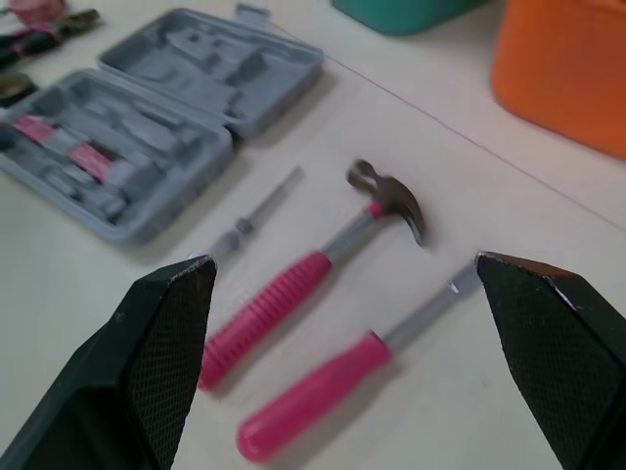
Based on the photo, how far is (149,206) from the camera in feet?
0.849

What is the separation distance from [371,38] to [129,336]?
1.300ft

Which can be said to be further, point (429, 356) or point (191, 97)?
point (191, 97)

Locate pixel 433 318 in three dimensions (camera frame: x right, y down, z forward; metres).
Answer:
(0.067, 0.047, 0.213)

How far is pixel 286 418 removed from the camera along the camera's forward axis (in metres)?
0.179

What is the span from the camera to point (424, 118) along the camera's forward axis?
30.9 cm

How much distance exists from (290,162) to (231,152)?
0.154ft

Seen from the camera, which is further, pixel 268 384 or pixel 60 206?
pixel 60 206

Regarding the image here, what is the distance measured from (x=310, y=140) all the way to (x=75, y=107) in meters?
0.222

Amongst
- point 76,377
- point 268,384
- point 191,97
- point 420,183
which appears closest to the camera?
point 76,377

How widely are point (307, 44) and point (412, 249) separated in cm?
25.8

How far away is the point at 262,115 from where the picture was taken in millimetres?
305

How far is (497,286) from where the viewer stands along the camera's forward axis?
91mm

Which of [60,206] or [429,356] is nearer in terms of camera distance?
[429,356]

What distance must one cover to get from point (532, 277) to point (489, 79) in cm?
31.5

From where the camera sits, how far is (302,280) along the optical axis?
0.739 ft

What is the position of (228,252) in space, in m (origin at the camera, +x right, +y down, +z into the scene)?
(-0.056, 0.011, 0.248)

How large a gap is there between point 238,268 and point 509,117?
245 millimetres

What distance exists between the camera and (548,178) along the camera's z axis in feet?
0.874

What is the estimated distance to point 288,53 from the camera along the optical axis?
0.366 m

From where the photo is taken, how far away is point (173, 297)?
7.3cm

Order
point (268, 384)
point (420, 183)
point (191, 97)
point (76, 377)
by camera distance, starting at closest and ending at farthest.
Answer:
point (76, 377) → point (268, 384) → point (420, 183) → point (191, 97)

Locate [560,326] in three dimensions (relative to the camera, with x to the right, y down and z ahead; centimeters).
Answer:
(4.4, 1.6, 6.8)
